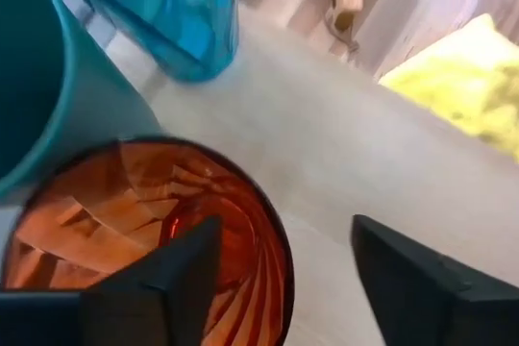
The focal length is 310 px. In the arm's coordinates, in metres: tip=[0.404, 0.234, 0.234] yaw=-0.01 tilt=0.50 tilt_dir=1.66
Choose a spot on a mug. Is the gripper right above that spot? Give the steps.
Mug: pixel (75, 105)
Going straight down, the gripper lands at: (288, 225)
Error right in the picture ~ -0.065 m
Error up in the picture ~ 0.037 m
Picture right, in the arm's axes = (cos(yaw), sin(yaw)) = (cos(-0.01), sin(-0.01)) = (1.000, -0.010)
Picture up, in the arm's axes = (-sin(yaw), cos(yaw)) = (0.010, 1.000)
Move = error right * picture right + error up * picture up = -0.065 * (1.000, -0.010) + 0.037 * (0.010, 1.000) = (-0.065, 0.038) m
Target = tip + move = (0.404, 0.234) + (-0.065, 0.038) = (0.339, 0.272) m
Length of the move = sqrt((-0.065)**2 + 0.038**2) = 0.075 m
Lined up (within 0.02 m)? 0.075 >= 0.02, so no
